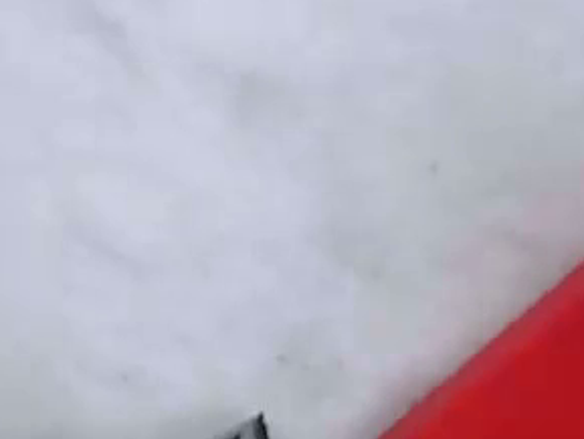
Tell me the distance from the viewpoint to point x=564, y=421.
The camera is separated from point x=564, y=421 by 11.4 cm.
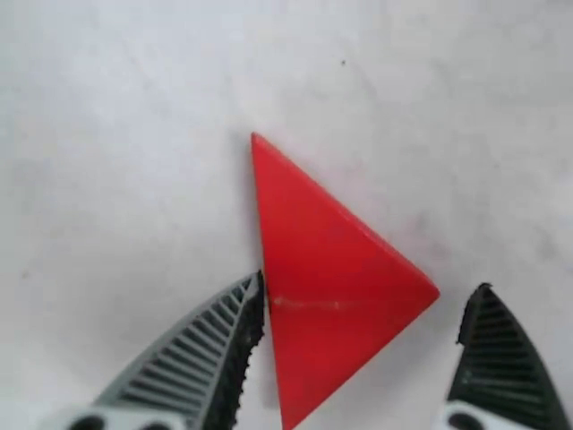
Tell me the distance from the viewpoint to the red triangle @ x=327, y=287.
The camera is separated from the red triangle @ x=327, y=287 by 11.6 cm.
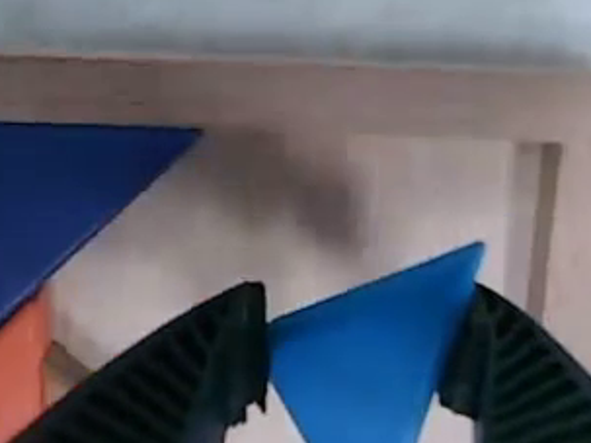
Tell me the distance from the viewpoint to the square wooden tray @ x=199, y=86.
The camera is separated from the square wooden tray @ x=199, y=86 by 13.9 cm.
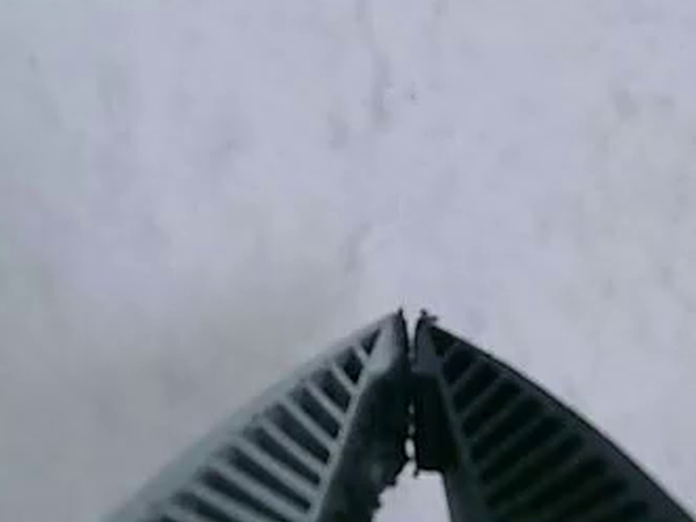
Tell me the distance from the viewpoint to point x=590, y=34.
The camera is separated from point x=590, y=34 by 18.7 cm.
